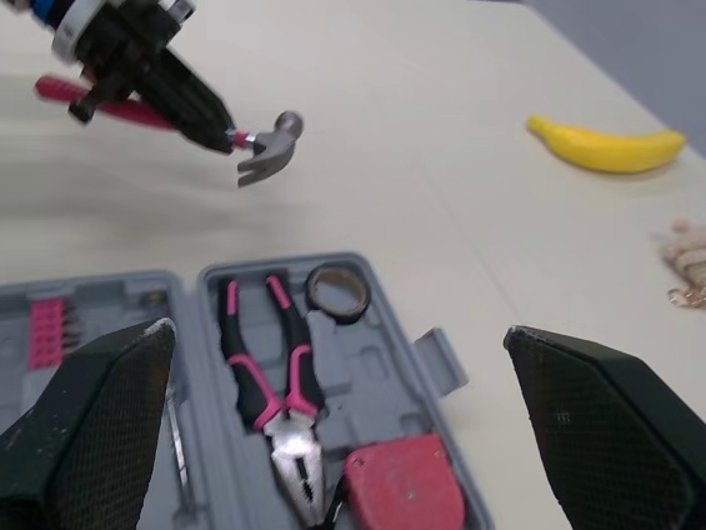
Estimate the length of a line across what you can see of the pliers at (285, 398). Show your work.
Physical size ≈ 4.6 cm
Opposite edges: (239, 409), (321, 390)
Apparent size = √((321 - 239)² + (409 - 390)²) = 84 px
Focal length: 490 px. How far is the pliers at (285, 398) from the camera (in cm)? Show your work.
Depth = focal length × physical size / apparent size = 490 × 4.6 / 84 = 26.8 cm
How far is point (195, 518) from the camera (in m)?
0.225
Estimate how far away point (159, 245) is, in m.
0.333
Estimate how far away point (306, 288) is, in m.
0.319
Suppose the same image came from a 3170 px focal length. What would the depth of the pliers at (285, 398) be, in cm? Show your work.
Depth = focal length × physical size / apparent size = 3170 × 4.6 / 84 = 173.6 cm
